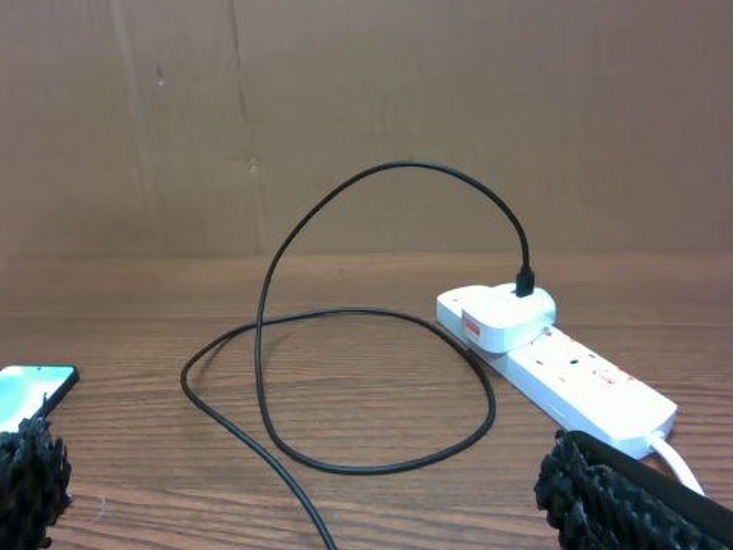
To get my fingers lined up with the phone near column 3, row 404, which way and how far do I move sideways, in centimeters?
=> Roughly 25.5 centimeters left for the phone near column 3, row 404.
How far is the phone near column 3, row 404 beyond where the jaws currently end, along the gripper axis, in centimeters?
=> Still 24.5 centimeters.
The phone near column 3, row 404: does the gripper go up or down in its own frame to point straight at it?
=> It's down in the gripper's frame.
